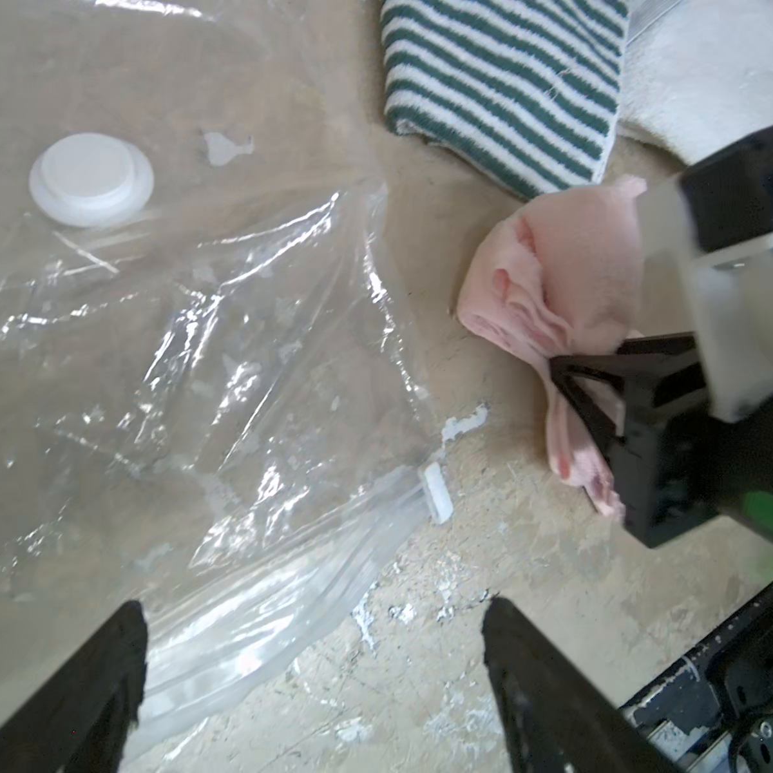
Which side of the vacuum bag @ (44, 400) do I nudge, right or left, so it ends up farther from the middle of the image?
Right.

Compared with the left side of the image, does the right side show more or less of the vacuum bag @ (44, 400)?
Less.

